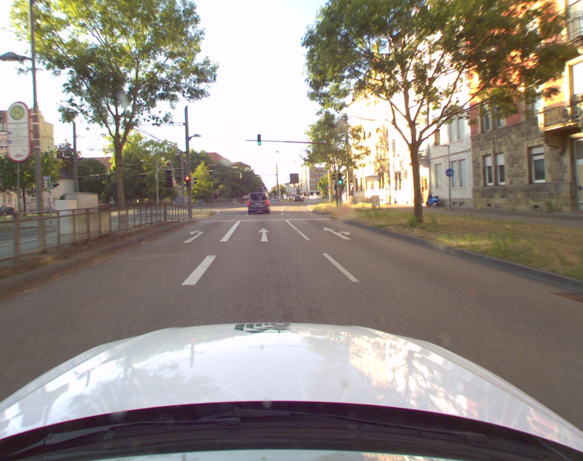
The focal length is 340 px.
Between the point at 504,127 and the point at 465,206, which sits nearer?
the point at 504,127

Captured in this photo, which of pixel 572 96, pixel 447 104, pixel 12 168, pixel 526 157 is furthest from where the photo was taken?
pixel 12 168

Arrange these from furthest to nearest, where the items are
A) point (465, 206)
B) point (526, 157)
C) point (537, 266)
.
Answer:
1. point (465, 206)
2. point (526, 157)
3. point (537, 266)

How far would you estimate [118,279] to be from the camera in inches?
254

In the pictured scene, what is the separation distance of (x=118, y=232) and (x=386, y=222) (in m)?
11.7

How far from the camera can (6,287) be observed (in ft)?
17.4

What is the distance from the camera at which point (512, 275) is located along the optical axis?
6802 millimetres

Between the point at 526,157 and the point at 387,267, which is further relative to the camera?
the point at 526,157

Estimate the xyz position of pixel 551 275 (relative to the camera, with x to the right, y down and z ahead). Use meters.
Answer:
(4.35, 0.70, 6.38)

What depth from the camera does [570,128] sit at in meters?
17.2

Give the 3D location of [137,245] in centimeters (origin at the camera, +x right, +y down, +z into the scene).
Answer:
(-521, 48, 1114)

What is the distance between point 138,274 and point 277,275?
9.43ft

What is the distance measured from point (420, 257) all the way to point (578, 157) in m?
14.4

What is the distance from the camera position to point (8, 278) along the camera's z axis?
5.80 m

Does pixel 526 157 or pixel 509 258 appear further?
pixel 526 157

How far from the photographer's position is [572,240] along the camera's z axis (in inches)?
390

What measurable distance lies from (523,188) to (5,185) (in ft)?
151

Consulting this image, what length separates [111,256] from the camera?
8.88 meters

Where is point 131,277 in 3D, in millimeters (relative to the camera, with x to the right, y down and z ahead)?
(-3218, 913, 6661)

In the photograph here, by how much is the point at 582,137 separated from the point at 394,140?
869 inches

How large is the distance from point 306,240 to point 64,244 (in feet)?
23.9

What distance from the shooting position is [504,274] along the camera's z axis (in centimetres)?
688

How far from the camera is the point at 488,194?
77.7 ft
